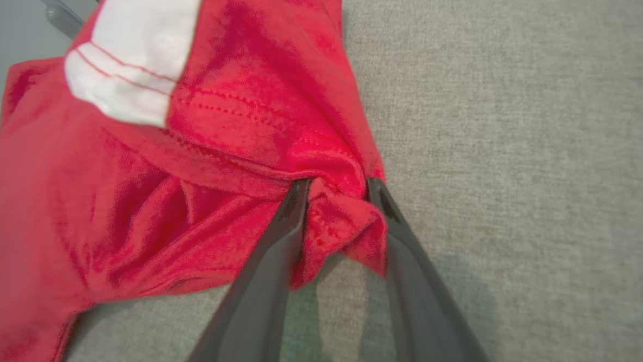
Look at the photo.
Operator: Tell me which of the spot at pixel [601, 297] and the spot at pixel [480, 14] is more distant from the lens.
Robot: the spot at pixel [480, 14]
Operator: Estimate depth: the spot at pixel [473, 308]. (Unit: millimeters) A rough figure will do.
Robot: 71 mm
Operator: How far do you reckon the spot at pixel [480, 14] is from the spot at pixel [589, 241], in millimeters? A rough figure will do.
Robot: 94 mm
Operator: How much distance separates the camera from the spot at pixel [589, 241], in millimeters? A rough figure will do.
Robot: 68 mm
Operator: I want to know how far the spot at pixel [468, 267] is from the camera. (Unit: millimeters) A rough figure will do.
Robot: 74 mm
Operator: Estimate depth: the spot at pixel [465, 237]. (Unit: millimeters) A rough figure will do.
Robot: 77 mm
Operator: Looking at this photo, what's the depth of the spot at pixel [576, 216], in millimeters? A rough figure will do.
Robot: 71 mm
